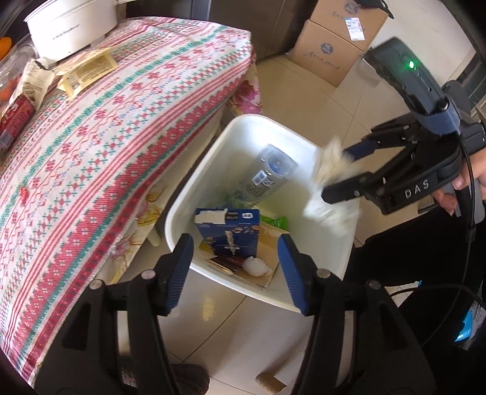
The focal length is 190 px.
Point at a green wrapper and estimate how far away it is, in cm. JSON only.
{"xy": [278, 221], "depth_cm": 44.1}
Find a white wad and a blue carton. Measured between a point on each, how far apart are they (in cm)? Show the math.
White wad: pixel (255, 266), depth ≈ 34.8 cm
Blue carton: pixel (230, 234), depth ≈ 27.6 cm
Difference across the image ≈ 9.6 cm
Depth difference = 34.8 - 27.6 = 7.2 cm
Distance = √(difference across the image² + depth difference²) = √(9.6² + 7.2²) = 12.0 cm
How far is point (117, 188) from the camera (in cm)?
14.4
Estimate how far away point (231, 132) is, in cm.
25.0
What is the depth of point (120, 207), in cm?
15.2
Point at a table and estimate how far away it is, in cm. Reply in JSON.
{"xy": [106, 136], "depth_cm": 15.5}
